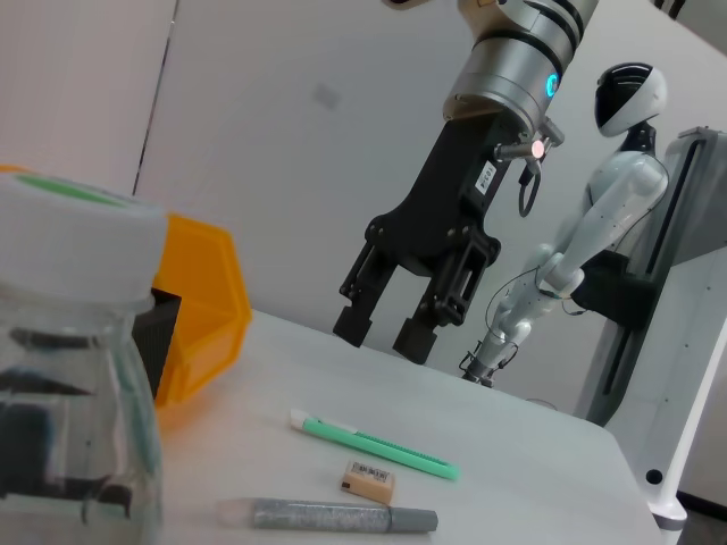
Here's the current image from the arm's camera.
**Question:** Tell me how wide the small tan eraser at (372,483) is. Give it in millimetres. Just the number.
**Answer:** 19

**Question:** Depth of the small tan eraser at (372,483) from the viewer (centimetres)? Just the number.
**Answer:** 42.9

